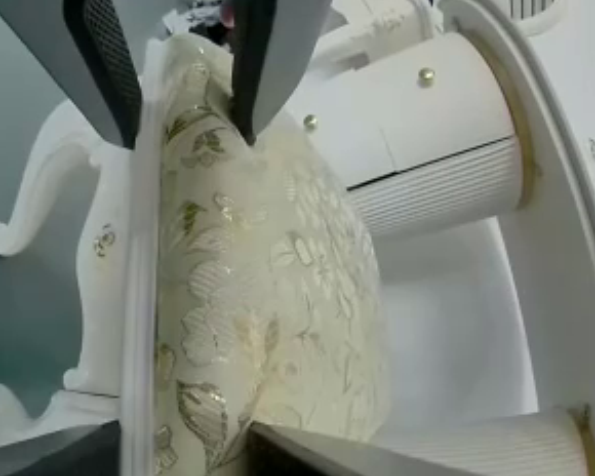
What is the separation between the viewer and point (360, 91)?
1.960 ft

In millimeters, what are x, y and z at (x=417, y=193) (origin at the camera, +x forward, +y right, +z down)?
(599, 222, -82)

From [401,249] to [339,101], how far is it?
0.58 m

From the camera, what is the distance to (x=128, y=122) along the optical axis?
0.12 meters

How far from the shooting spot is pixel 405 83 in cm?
55.9

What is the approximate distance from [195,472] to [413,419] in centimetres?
97.7

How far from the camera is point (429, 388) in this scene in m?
0.87

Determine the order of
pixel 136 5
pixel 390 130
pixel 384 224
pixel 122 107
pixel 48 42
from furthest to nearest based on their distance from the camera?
pixel 136 5 > pixel 384 224 > pixel 390 130 > pixel 122 107 > pixel 48 42

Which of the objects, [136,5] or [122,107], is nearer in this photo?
[122,107]

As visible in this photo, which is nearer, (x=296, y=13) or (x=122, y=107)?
(x=296, y=13)

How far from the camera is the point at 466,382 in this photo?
834mm

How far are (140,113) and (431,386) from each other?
100.2 cm

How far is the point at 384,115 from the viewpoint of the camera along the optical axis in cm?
56.7

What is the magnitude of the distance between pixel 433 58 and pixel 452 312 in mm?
672

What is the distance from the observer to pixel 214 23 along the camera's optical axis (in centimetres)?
112.0

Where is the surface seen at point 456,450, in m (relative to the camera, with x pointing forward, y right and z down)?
(0.769, 0.483, 0.557)

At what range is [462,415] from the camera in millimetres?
805
